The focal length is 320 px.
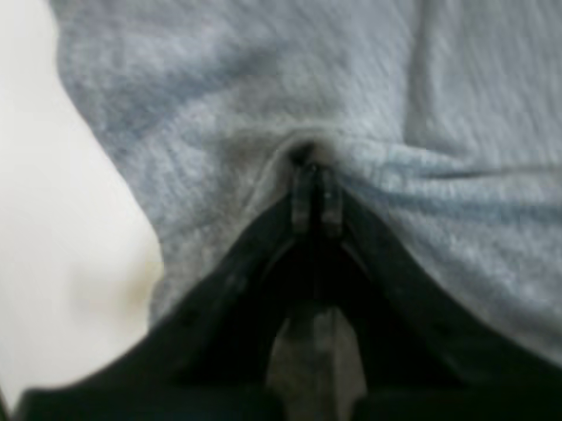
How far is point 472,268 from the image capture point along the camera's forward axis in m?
0.10

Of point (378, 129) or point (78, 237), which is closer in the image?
point (378, 129)

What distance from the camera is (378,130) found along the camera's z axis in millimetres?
106

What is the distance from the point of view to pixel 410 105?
0.10 metres

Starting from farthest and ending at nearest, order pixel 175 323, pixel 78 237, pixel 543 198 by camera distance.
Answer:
1. pixel 78 237
2. pixel 543 198
3. pixel 175 323

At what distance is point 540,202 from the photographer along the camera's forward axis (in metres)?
0.10

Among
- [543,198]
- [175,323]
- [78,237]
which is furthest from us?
[78,237]

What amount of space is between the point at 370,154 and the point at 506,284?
2.59 inches

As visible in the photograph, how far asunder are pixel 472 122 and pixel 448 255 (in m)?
0.04

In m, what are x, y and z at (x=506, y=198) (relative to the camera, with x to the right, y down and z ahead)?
(0.075, -0.004, 0.097)

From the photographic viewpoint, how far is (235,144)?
0.12 meters

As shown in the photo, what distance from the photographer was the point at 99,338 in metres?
0.17

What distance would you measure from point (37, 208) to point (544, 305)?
214 mm

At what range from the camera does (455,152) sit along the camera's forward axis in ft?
0.33

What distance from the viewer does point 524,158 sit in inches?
3.75

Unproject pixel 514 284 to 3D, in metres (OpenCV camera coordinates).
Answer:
(0.082, 0.026, 0.101)

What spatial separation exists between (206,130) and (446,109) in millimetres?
86

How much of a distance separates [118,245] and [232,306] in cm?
10.6

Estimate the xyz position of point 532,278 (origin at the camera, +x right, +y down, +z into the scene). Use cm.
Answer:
(8.7, 2.4, 10.0)

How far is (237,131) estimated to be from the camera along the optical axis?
123 mm

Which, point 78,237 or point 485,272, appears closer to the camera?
point 485,272

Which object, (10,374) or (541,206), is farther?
(10,374)

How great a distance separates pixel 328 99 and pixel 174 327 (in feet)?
0.28
